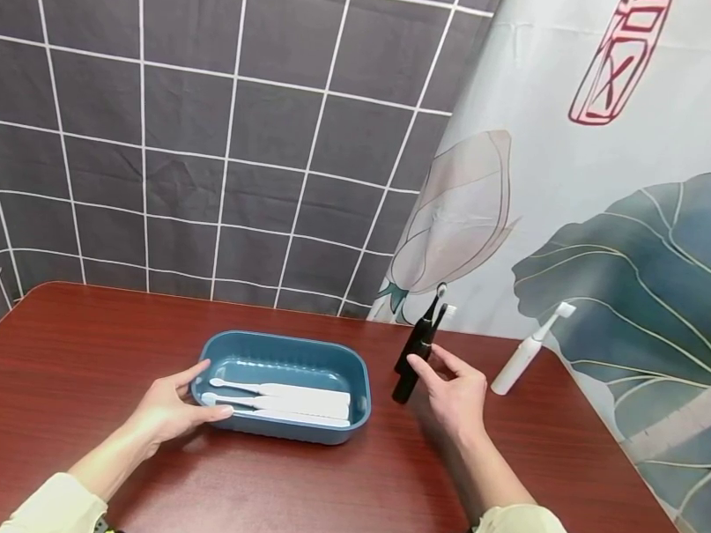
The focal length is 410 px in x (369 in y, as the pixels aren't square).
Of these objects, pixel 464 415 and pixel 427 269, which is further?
pixel 427 269

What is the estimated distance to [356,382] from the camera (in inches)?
24.45

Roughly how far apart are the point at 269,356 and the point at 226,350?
68mm

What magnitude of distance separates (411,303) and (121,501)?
555mm

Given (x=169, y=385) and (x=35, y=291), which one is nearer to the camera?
(x=169, y=385)

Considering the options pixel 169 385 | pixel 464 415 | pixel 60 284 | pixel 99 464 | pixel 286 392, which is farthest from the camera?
pixel 60 284

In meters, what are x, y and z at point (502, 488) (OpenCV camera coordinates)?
(0.154, 0.266, 0.483)

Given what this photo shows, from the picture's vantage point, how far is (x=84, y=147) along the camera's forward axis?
56.1 centimetres

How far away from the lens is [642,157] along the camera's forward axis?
2.344ft

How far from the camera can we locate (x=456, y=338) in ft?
2.754

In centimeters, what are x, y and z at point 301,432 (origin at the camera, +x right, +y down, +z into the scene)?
(-7.1, 24.4, 53.8)

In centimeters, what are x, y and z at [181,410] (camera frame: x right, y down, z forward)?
(-19.8, 18.5, 44.4)

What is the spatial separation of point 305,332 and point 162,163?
15.85 inches

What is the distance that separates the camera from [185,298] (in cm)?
74.3

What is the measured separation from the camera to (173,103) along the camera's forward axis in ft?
1.777

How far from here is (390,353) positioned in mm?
751

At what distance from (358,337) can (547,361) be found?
1.132ft

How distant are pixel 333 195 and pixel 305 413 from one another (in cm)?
37.0

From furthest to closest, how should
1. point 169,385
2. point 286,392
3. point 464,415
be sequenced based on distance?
point 286,392 → point 464,415 → point 169,385

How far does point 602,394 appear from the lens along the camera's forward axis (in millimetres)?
759

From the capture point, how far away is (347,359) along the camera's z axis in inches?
25.07

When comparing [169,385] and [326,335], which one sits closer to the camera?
[169,385]

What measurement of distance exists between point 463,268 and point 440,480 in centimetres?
36.7
